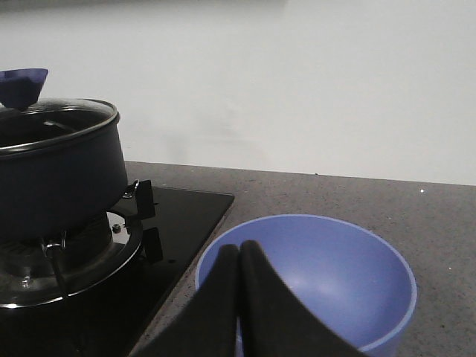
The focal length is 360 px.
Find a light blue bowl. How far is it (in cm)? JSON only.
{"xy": [351, 278], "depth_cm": 29.8}
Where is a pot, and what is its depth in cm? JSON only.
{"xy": [63, 175], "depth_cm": 31.7}
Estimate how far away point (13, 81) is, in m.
0.33
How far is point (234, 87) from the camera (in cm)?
56.3
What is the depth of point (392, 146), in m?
0.54
